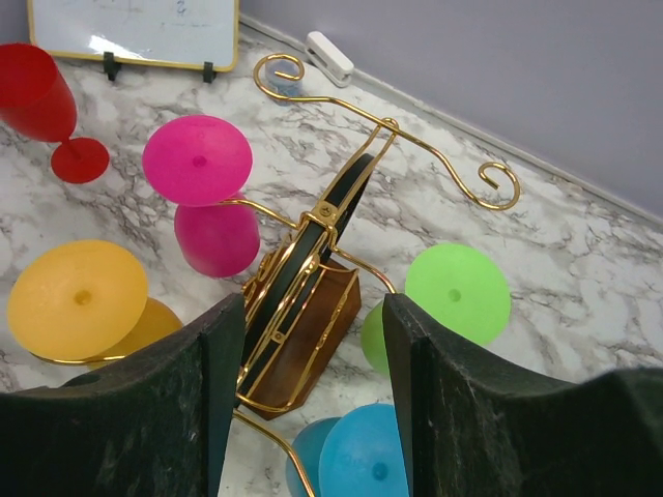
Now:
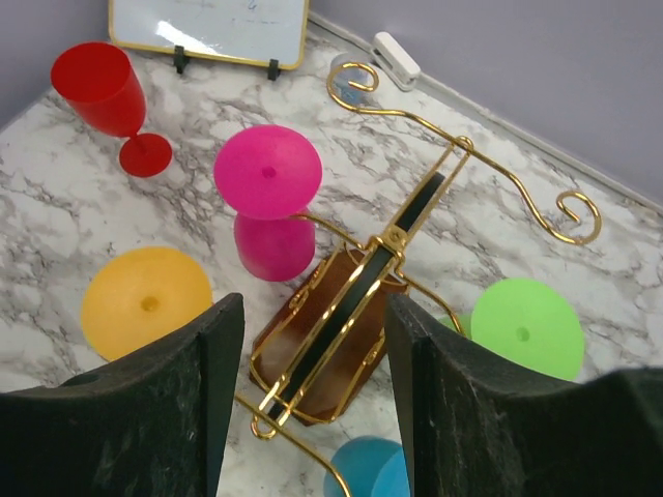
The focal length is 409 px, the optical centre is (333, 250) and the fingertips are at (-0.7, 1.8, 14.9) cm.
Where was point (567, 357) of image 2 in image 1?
[497, 316]
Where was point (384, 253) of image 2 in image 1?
[316, 228]
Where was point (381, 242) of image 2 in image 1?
[312, 218]
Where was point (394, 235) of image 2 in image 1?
[324, 210]
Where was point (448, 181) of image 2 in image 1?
[376, 160]
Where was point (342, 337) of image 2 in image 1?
[280, 315]
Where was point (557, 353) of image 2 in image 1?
[488, 309]
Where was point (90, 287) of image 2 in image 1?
[15, 288]
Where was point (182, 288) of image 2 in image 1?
[117, 280]
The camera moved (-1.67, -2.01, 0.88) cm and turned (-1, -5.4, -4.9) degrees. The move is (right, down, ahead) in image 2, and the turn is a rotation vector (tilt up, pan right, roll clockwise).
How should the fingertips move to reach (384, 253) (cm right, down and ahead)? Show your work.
Match in image 1: (316, 228)
Lens distortion: small
Without the rotation = (316, 228) rotated by (1, 5.4, 4.9) degrees = (357, 221)
Shift in y = 221 - 253 = -32 px
Pixels from centre = 221 - 250 = -29 px
Depth = (focal length · move down - pixels from centre · move ahead) / shift = (409 · (-2.01) - (-29) · 0.88) / (-32) = (-822.09 - (-25.52)) / (-32) = -796.57 / (-32) = 24.9 cm
Right of the camera = (x - centre x) · depth / focal length = (384 - 333) · 24.9 / 409 = 3.1 cm
Down from the camera = (y - centre y) · depth / focal length = (253 - 250) · 24.9 / 409 = 0.2 cm
From the fingertips = (right, down, depth) - fingertips = (3.1, 0.2, 24.9) - (-0.7, 1.8, 14.9) = (3.8, -1.6, 10.0) cm
If I closed now, would that point be between the fingertips? no
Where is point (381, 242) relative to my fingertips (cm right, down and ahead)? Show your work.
Match in image 1: (312, 218)
Lens distortion: small
Without the rotation = (312, 218) rotated by (1, 5.4, 4.9) degrees = (354, 211)
Shift in y = 211 - 242 = -31 px
Pixels from centre = 211 - 250 = -39 px
Depth = (focal length · move down - pixels from centre · move ahead) / shift = (409 · (-2.01) - (-39) · 0.88) / (-31) = (-822.09 - (-34.32)) / (-31) = -787.77 / (-31) = 25.4 cm
Right of the camera = (x - centre x) · depth / focal length = (381 - 333) · 25.4 / 409 = 3.0 cm
Down from the camera = (y - centre y) · depth / focal length = (242 - 250) · 25.4 / 409 = -0.5 cm
From the fingertips = (right, down, depth) - fingertips = (3.0, -0.5, 25.4) - (-0.7, 1.8, 14.9) = (3.7, -2.3, 10.5) cm
If I closed now, would that point be between the fingertips? no
